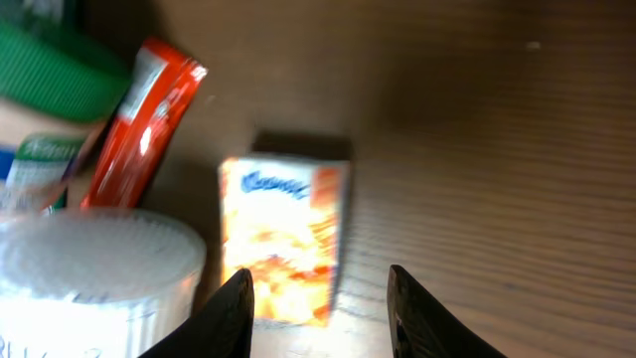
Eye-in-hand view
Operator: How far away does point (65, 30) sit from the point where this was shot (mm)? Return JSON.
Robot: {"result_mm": 149}
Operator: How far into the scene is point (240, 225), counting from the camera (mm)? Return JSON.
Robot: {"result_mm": 139}
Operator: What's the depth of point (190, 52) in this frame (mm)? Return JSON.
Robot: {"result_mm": 162}
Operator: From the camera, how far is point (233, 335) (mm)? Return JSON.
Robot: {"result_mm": 79}
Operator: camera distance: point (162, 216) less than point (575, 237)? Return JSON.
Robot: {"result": false}
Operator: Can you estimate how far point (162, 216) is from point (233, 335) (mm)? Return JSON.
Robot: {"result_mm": 117}
